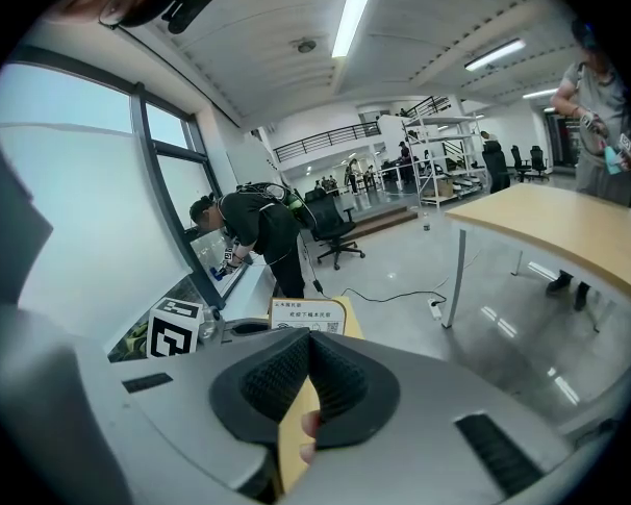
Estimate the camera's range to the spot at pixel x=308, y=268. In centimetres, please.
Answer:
215cm
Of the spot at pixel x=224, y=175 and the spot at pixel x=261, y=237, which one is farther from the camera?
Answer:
the spot at pixel x=224, y=175
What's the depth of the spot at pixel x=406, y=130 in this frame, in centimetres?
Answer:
261cm
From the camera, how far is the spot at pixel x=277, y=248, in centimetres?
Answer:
118cm
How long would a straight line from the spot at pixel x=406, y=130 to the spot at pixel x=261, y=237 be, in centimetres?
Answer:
375cm
